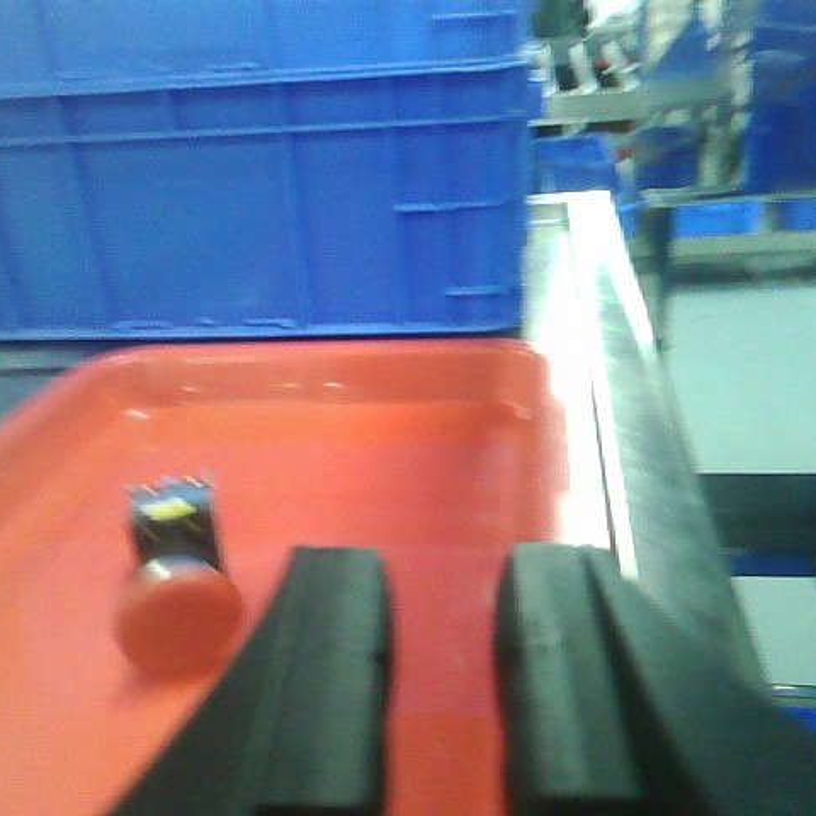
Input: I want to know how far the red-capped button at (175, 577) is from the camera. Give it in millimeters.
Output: 259 millimeters.
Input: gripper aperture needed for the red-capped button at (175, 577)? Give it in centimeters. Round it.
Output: 3 centimeters.
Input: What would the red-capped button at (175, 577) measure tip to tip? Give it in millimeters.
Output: 68 millimeters.
